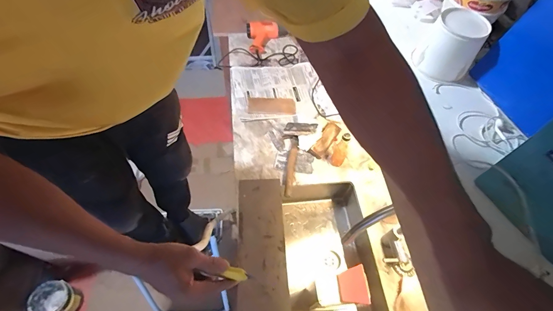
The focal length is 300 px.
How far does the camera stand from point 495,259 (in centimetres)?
27.2

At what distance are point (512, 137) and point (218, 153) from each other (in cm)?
192.2

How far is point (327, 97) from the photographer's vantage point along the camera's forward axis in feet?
4.36

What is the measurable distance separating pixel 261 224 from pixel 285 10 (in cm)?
88.5

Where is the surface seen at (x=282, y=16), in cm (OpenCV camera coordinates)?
(0.5, -12.8, 27.2)

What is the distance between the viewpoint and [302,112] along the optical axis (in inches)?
51.41

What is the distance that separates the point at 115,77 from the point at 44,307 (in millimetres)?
1734

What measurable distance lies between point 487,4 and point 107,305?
6.601ft

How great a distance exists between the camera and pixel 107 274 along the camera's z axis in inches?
65.53

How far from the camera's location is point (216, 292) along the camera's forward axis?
5.422ft

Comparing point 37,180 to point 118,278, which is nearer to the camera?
point 37,180

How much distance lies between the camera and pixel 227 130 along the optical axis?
2.21 metres

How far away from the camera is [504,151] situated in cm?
41.0

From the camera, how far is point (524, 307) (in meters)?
0.26

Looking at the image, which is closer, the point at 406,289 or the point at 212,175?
the point at 406,289

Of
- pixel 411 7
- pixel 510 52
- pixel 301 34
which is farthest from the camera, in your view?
pixel 411 7

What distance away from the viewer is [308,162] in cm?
118.9

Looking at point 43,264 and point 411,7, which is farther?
point 43,264

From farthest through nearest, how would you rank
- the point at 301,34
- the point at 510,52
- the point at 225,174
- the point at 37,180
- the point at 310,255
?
the point at 225,174 → the point at 310,255 → the point at 510,52 → the point at 37,180 → the point at 301,34

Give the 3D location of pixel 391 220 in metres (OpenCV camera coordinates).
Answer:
(0.410, 0.231, 1.055)

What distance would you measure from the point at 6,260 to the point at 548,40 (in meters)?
2.15

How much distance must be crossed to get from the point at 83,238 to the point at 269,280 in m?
0.72

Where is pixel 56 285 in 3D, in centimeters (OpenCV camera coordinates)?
(-119.2, 70.5, 161.0)
